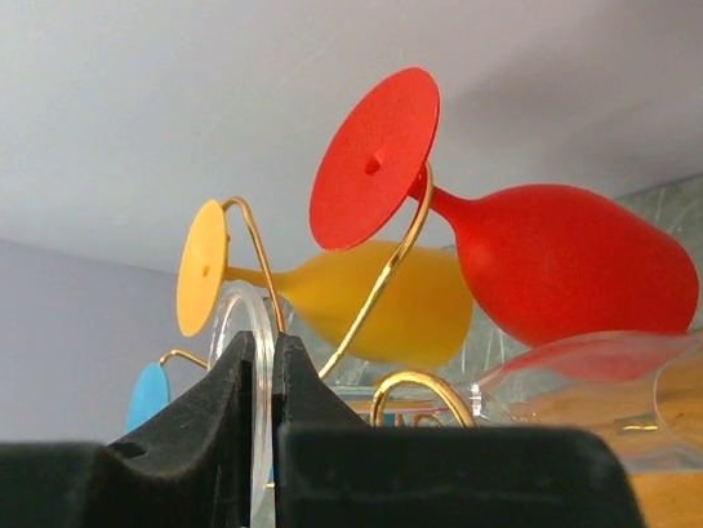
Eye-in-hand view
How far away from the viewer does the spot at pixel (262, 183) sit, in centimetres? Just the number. 55.1
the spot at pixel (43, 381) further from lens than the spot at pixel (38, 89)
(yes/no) Yes.
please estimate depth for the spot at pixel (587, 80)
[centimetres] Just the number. 36.3
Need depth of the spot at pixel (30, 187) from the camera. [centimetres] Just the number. 60.9
